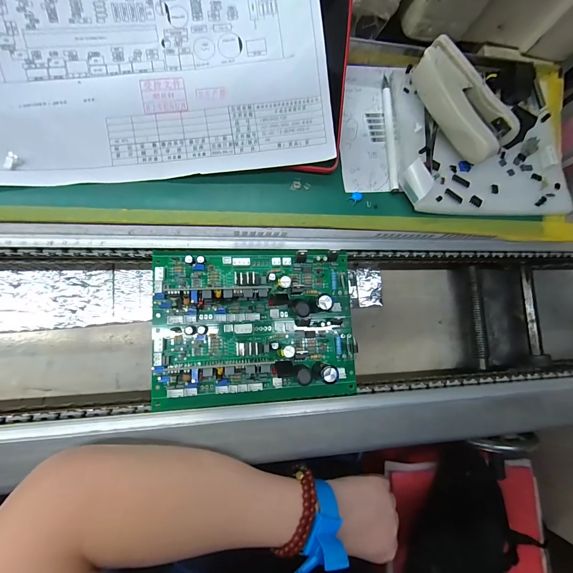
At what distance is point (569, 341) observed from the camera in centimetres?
46.0

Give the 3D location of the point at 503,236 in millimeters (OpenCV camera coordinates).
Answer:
(222, -51, 315)

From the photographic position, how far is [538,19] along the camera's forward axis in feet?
1.250

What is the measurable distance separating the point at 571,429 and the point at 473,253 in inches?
20.27

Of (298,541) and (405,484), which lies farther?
(405,484)

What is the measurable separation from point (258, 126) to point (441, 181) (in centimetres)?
18.4

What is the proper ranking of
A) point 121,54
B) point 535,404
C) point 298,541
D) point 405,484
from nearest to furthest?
point 298,541 < point 121,54 < point 535,404 < point 405,484

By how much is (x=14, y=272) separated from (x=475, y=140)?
0.487m

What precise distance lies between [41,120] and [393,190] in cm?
32.0

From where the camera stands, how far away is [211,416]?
0.259 m

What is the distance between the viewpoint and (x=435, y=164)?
30.3 centimetres

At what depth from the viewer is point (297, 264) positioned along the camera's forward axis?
290 millimetres

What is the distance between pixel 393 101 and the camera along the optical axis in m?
0.322

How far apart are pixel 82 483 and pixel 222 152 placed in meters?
0.264

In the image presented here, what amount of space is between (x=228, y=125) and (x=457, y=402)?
0.332 metres

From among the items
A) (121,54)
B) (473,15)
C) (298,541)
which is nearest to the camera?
(298,541)

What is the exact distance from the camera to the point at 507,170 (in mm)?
328

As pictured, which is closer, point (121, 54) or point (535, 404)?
point (121, 54)

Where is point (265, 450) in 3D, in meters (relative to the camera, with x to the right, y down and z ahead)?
(-0.017, 0.134, 0.252)

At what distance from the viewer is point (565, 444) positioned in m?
0.591

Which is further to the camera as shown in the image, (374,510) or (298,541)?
(374,510)

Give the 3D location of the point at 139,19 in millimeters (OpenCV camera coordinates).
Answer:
(-124, -226, 261)

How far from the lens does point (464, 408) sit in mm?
296
